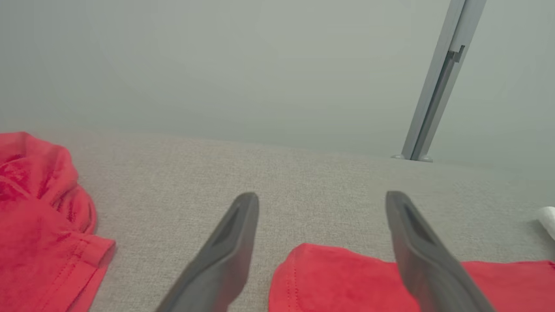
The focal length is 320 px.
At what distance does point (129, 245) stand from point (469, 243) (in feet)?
0.929

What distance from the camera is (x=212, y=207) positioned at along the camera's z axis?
0.299 metres

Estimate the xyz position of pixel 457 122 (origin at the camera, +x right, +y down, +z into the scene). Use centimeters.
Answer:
(41.1, -7.8, 69.6)

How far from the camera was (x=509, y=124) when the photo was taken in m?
0.683

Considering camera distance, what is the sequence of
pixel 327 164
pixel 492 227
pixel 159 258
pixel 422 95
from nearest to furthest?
pixel 159 258 < pixel 492 227 < pixel 327 164 < pixel 422 95

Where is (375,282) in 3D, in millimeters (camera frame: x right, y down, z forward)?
(69, 91, 224)

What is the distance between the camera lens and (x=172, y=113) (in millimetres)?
678

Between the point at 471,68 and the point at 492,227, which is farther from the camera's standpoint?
the point at 471,68

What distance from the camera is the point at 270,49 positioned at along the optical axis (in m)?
0.617

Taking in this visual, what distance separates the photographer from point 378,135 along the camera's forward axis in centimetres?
70.2

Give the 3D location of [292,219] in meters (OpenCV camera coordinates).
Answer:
(0.013, 0.057, 0.290)

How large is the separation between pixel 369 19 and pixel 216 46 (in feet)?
0.939

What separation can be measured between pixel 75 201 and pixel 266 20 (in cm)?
45.1

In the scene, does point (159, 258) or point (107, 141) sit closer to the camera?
point (159, 258)

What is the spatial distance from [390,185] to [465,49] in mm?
441

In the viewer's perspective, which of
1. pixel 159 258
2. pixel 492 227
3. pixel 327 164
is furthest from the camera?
pixel 327 164

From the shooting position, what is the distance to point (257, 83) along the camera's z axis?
0.649 m

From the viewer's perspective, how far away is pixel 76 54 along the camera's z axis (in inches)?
24.54

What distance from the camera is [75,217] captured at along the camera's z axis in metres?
0.254

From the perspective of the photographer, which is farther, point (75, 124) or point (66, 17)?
point (75, 124)

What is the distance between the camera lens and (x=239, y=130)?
2.288ft

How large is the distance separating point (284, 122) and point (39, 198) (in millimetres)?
487

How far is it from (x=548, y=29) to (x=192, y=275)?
81.2 centimetres
